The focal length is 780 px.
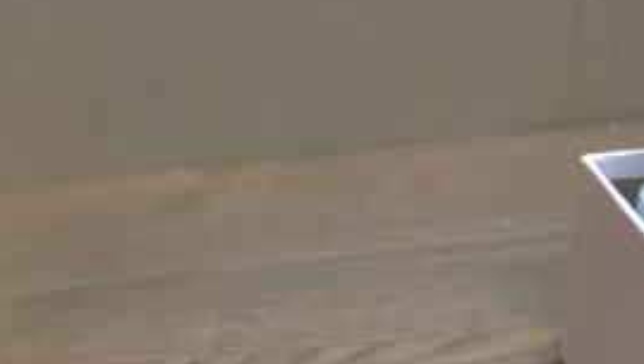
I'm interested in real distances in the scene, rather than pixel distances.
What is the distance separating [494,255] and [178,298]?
0.188 meters

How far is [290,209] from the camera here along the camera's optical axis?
0.544 m

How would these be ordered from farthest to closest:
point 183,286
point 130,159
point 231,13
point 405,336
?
point 130,159 > point 231,13 > point 183,286 > point 405,336

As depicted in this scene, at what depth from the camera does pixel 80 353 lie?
40.4 centimetres

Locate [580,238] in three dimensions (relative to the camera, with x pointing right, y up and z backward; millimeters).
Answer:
(107, -25, -341)

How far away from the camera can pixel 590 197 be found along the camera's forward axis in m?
0.326

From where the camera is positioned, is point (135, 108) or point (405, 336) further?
point (135, 108)

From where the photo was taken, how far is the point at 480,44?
0.602m

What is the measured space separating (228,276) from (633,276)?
24.6 cm

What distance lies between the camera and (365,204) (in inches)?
21.38

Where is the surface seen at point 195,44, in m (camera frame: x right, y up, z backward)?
(-0.095, 0.100, -0.580)

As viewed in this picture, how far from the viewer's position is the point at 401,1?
1.911 feet

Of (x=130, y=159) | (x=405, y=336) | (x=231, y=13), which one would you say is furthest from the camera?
(x=130, y=159)

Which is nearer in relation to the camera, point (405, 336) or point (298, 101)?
point (405, 336)

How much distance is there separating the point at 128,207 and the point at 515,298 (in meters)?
0.288

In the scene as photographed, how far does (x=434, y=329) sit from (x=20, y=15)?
371 millimetres

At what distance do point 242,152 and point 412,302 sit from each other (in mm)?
239

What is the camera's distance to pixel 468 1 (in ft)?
1.929

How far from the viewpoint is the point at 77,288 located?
469 millimetres

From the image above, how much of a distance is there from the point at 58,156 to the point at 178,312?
9.19 inches

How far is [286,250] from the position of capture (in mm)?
492

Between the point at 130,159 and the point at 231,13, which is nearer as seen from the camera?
the point at 231,13

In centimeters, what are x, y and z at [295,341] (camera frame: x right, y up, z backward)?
(-1.5, -8.4, -40.5)
